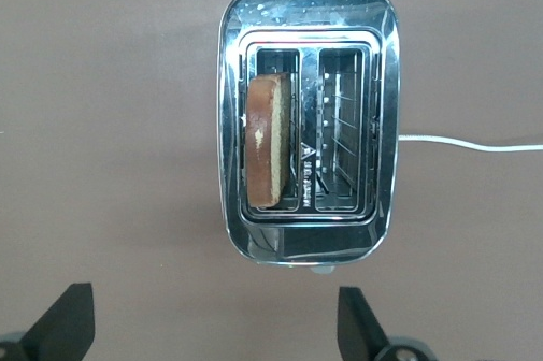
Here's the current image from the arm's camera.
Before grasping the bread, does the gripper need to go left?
no
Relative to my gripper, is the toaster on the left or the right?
right
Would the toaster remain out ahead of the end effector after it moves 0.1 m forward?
yes
